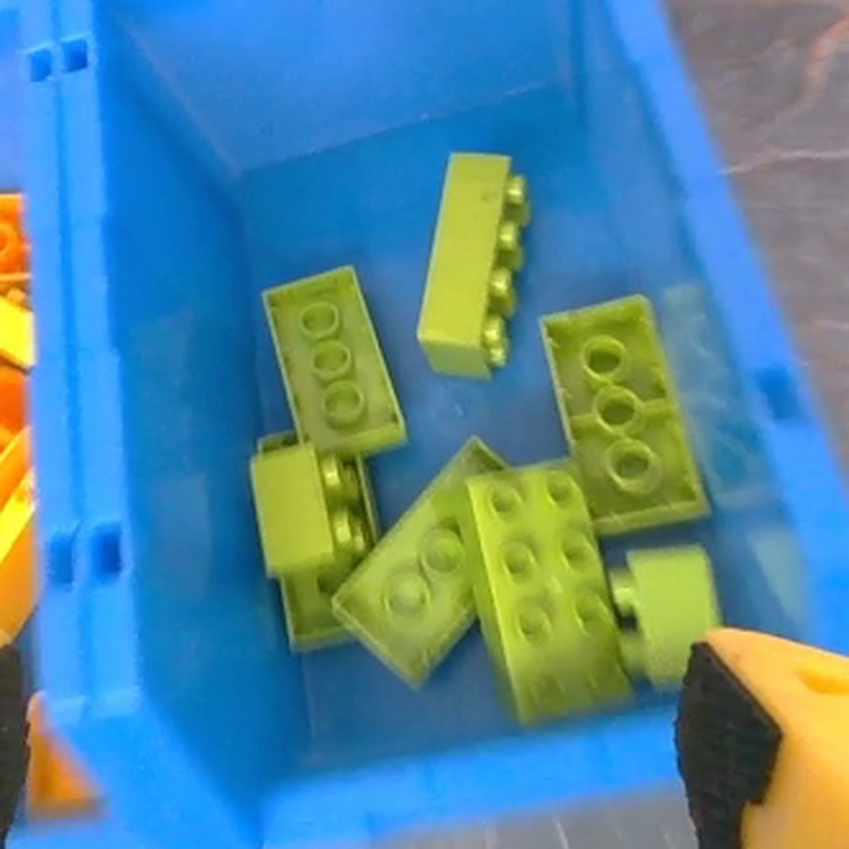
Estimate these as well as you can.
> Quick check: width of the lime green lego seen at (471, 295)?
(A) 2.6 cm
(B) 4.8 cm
(A) 2.6 cm
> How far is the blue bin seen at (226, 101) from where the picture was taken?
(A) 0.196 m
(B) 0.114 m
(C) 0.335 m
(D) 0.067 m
(C) 0.335 m
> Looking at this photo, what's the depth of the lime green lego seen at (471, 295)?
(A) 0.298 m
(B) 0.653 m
(A) 0.298 m
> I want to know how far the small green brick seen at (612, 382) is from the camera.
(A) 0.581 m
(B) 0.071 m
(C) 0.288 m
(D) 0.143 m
(C) 0.288 m
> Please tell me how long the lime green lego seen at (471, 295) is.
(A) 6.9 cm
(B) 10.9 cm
(A) 6.9 cm
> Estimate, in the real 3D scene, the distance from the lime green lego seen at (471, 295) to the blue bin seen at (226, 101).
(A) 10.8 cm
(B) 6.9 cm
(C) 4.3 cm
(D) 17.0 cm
(A) 10.8 cm
